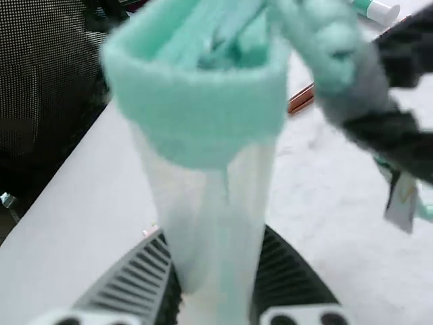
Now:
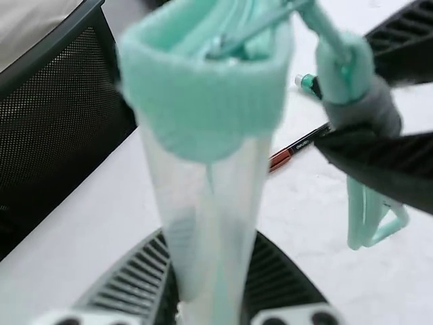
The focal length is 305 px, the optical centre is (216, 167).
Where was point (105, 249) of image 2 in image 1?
[120, 198]
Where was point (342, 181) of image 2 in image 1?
hidden
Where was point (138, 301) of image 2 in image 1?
on the gripper
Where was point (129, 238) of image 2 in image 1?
[144, 187]
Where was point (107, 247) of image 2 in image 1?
[122, 196]
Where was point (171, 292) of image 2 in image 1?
on the gripper
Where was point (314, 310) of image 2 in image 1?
on the gripper
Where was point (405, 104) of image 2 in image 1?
out of view
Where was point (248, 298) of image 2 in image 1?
on the gripper
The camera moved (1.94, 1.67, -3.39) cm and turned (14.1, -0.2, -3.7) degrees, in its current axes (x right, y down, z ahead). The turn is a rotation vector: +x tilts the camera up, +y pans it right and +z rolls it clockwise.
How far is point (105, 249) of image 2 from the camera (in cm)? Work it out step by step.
Same point in image 1: (120, 198)
Lens distortion: small
Without the rotation = (120, 198) rotated by (-14.1, 0.2, 3.7) degrees = (111, 271)
Parallax in y = 271 - 249 = 22 px
Pixels from centre = 271 - 167 = 104 px
Depth = (focal length · move down - pixels from centre · move ahead) / parallax = (305 · 1.67 - 104 · (-3.39)) / 22 = (509.35 - (-352.56)) / 22 = 861.91 / 22 = 39.2 cm
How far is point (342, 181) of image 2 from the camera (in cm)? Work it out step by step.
Same point in image 1: hidden, so can't triangulate
Estimated depth ≈ 29.4 cm
